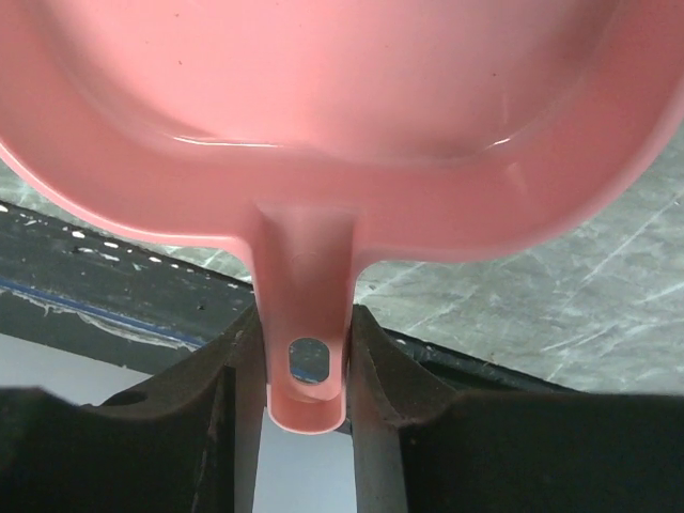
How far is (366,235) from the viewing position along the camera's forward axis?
113 millimetres

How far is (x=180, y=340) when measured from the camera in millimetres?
278

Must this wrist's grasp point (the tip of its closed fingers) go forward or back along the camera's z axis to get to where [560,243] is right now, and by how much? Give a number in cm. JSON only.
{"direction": "forward", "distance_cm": 6.0}

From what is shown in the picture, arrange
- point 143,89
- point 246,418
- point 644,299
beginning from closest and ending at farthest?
1. point 246,418
2. point 143,89
3. point 644,299

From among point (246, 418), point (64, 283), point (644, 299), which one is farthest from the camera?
point (64, 283)

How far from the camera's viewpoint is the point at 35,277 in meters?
0.250

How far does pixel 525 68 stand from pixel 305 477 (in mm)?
347

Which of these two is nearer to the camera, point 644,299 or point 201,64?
point 201,64

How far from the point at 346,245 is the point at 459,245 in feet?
0.089

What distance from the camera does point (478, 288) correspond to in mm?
233

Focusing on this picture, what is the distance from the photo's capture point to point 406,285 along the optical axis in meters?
0.235

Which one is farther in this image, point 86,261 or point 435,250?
point 86,261

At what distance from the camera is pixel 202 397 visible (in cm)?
7.5

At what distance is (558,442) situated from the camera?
0.105ft

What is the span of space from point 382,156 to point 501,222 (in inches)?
1.58

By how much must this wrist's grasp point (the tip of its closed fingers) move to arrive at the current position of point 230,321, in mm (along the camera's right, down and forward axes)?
(-54, 19, 117)

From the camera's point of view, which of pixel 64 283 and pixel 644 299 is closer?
pixel 644 299

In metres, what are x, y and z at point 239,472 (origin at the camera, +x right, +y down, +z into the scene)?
(-0.021, 0.045, 0.096)

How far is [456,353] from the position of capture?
0.899ft

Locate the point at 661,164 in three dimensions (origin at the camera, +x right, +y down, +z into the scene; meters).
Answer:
(0.120, -0.035, 0.177)

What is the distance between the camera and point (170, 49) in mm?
116

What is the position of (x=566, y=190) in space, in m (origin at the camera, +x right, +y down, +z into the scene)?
(0.049, -0.014, 0.103)

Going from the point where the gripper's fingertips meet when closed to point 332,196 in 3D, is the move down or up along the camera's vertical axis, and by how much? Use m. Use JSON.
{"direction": "up", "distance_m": 0.033}

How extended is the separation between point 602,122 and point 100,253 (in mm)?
226

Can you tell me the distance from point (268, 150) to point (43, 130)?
5.6cm

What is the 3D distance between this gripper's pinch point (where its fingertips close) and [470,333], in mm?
139

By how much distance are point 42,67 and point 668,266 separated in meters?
0.249
